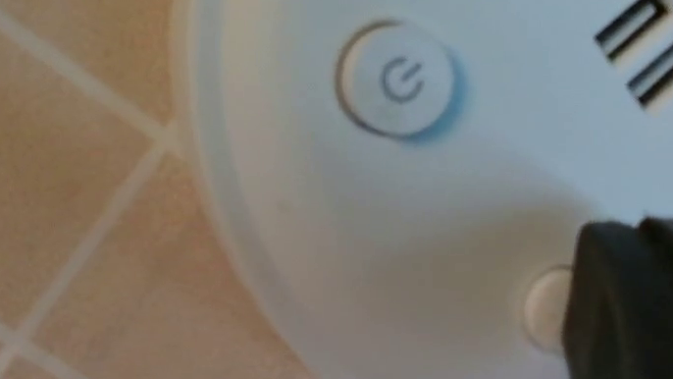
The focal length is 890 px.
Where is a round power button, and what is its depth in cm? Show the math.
Pixel: (397, 83)
Endpoints: (349, 46), (442, 115)
Apparent size = √((442 − 349)² + (115 − 46)²) = 116 px
Actual size ≈ 1.6 cm
Distance from the camera = focal length × actual size / apparent size = 890 × 1.6 / 116 = 12.3 cm
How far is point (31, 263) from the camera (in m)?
0.139
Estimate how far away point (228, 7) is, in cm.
11.6
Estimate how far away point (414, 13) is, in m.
0.119
